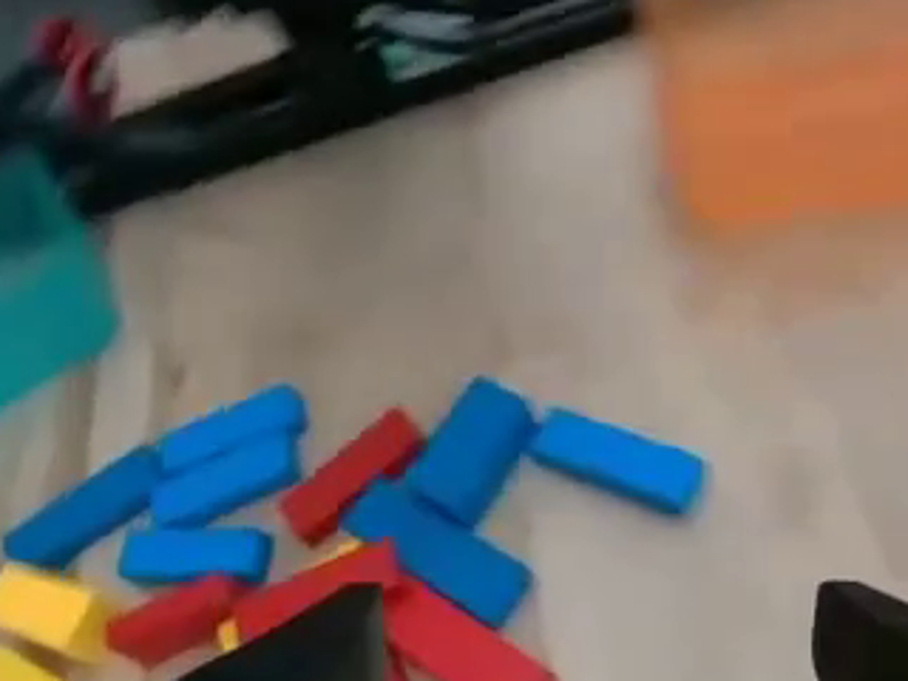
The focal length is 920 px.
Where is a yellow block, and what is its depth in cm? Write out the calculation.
Location: (43, 608)
Opposite edges: (36, 643), (62, 577)
Apparent span = √((62 − 36)² + (643 − 577)²) = 71 px
Actual span ≈ 3.2 cm
Distance = focal length × actual span ÷ apparent span = 920 × 3.2 ÷ 71 = 41.5 cm
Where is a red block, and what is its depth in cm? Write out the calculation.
Location: (378, 455)
Opposite edges: (291, 527), (412, 424)
Apparent span = √((412 − 291)² + (527 − 424)²) = 159 px
Actual span ≈ 7.4 cm
Distance = focal length × actual span ÷ apparent span = 920 × 7.4 ÷ 159 = 42.8 cm
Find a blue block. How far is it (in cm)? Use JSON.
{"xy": [446, 554], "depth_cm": 40.0}
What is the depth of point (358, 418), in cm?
46.7
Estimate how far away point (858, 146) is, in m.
0.411
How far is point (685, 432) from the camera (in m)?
0.413
